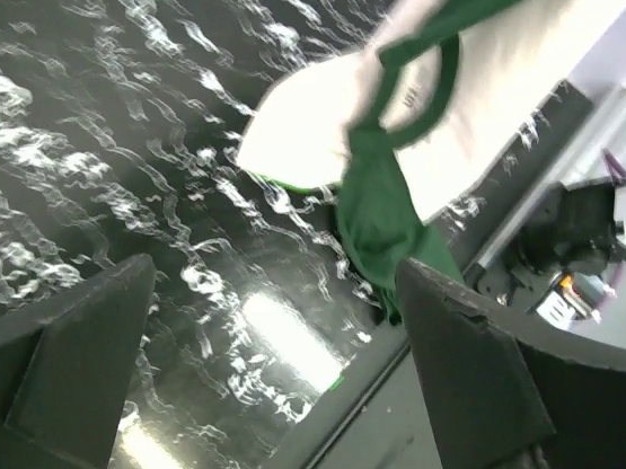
From the fingertips, how far forward (along the gripper axis) is the green cloth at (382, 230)? Measure in mm. A rough figure will do. Answer: 233 millimetres
Lateral offset direction of the green cloth relative to the TCP: left or right? Answer: right
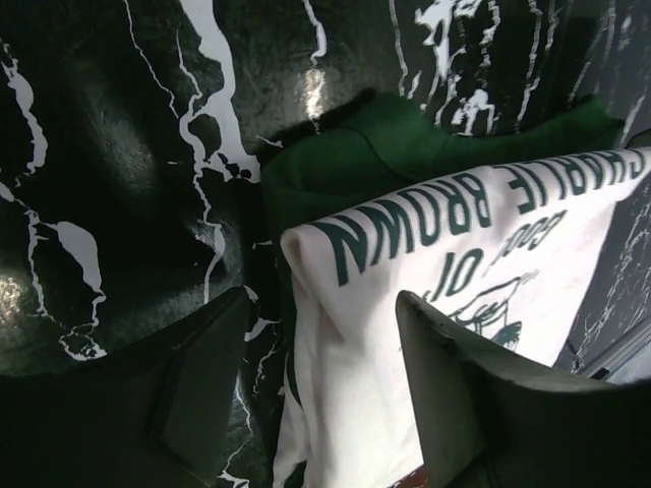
From the fingertips, how far forward (along the gripper axis) is the dark green cloth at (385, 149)? Measure in mm. A rough figure will do. Answer: 52 millimetres
Lateral offset direction of the dark green cloth relative to the TCP: left or right? Answer: right
